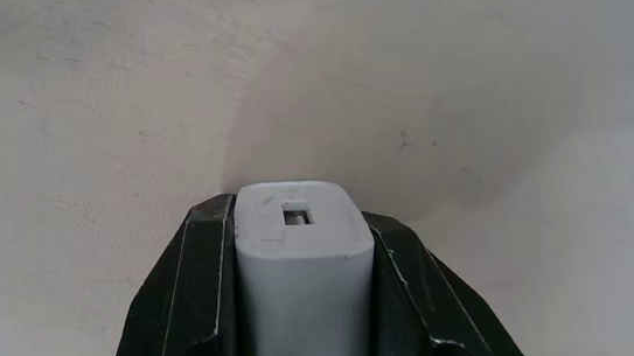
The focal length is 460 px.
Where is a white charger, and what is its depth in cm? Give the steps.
Pixel: (302, 237)
Edges: (245, 314), (368, 309)
Apparent size = sqrt((368 - 245)**2 + (314 - 309)**2) = 123 px
True size ~ 2.0 cm
Distance = focal length * true size / apparent size = 460 * 2.0 / 123 = 7.5 cm
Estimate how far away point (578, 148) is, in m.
0.10
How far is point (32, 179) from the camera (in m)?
0.10
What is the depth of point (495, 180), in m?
0.10
